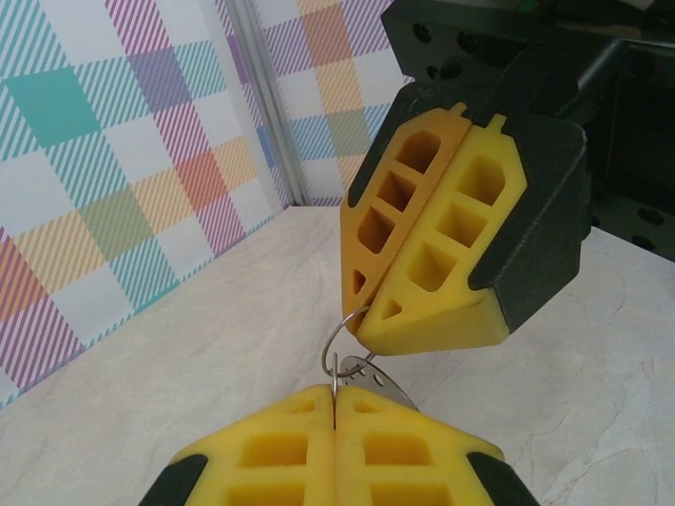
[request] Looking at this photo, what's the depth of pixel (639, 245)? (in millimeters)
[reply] It's about 123 millimeters away.
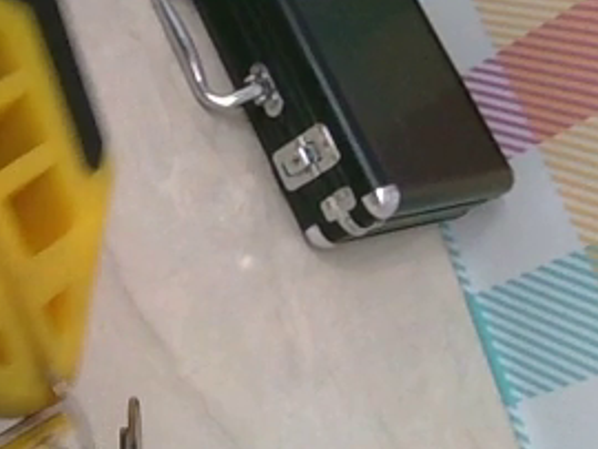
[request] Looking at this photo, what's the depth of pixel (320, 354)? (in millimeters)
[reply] It's about 512 millimeters away.
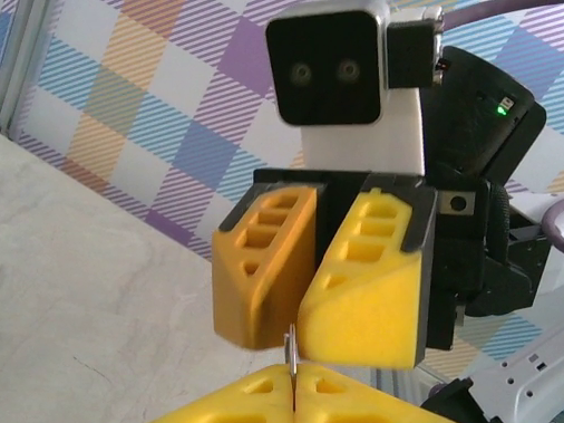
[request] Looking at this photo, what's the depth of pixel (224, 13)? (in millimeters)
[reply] It's about 671 millimeters away.
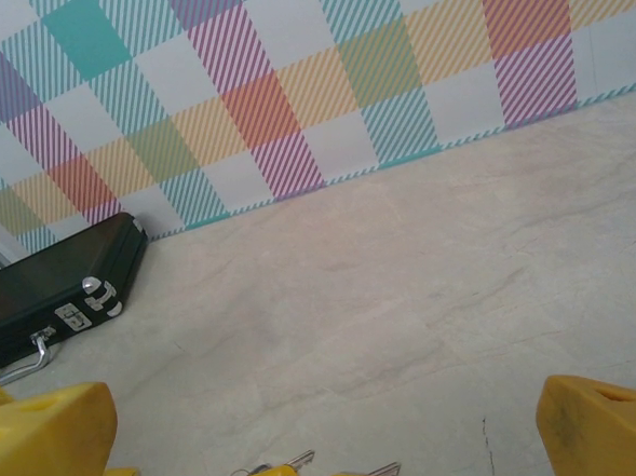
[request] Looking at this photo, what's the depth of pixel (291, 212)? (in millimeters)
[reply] It's about 599 millimeters away.
